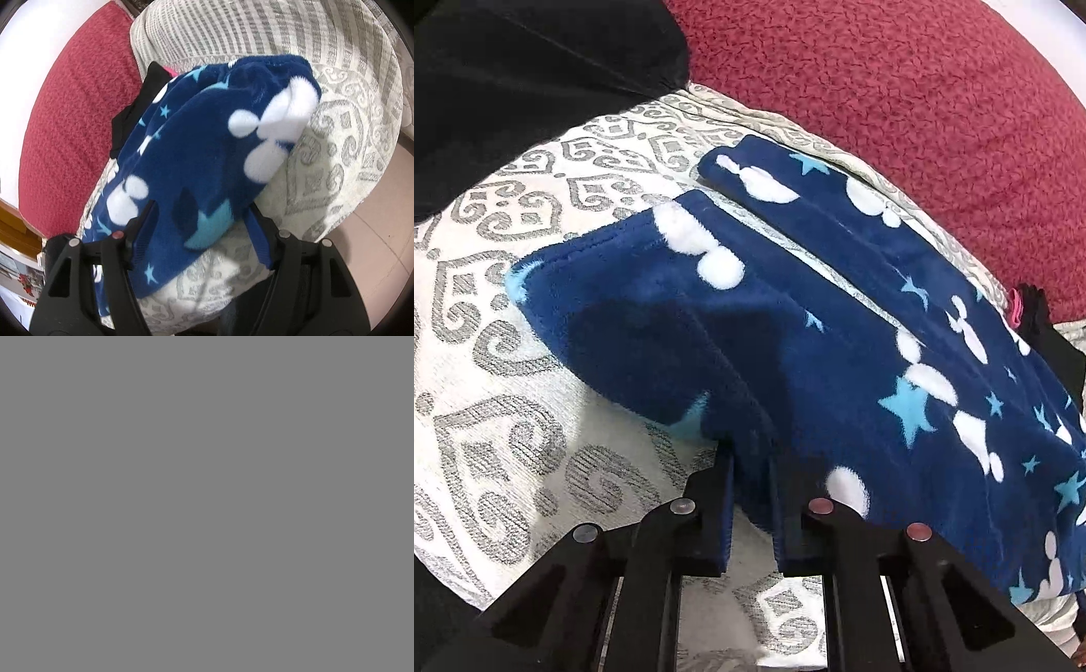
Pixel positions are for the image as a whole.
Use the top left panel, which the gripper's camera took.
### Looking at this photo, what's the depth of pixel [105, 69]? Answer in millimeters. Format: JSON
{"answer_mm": 408}

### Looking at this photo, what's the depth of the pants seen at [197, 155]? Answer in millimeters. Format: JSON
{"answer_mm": 153}

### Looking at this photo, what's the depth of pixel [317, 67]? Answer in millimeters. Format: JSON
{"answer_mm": 122}

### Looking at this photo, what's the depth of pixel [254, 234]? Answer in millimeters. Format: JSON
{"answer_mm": 87}

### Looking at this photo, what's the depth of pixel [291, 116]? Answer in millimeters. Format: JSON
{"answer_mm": 97}

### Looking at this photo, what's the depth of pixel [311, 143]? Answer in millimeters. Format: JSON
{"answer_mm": 107}

